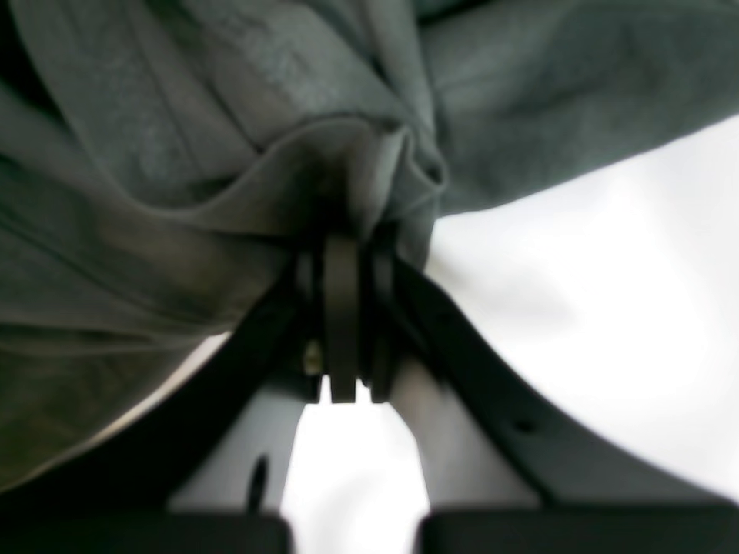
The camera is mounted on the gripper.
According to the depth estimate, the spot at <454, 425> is 2.6 inches from the camera.
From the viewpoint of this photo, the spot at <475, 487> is 2.4 inches away.
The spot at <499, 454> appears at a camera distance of 2.1 inches.
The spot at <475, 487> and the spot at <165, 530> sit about 1.7 inches from each other.
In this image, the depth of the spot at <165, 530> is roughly 1.6 inches.
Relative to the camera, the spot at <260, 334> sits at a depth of 3.1 inches.
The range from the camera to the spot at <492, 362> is 2.8 inches.
